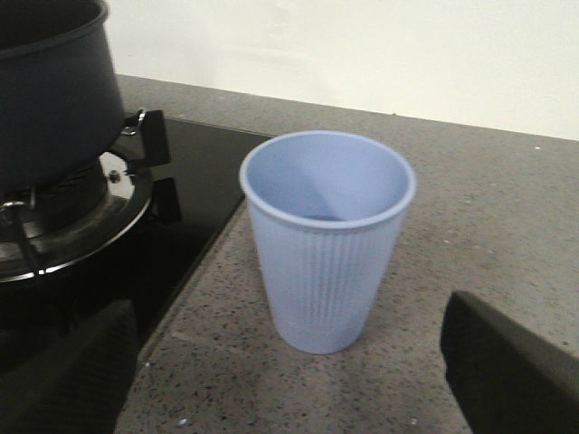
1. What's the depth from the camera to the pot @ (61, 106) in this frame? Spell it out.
Two hundred fifty-eight millimetres
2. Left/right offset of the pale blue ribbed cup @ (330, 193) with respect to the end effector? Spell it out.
Right twenty-three millimetres
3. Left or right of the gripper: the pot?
Left
